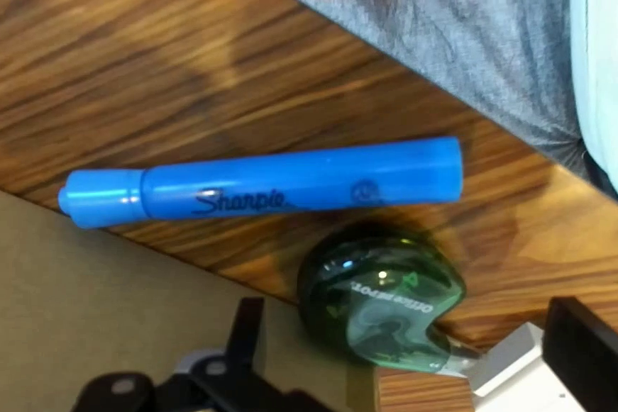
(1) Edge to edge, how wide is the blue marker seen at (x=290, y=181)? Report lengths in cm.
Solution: 1.7 cm
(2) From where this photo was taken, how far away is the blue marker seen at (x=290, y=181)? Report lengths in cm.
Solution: 14.8 cm
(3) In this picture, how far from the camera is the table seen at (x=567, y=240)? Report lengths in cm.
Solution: 17.1 cm
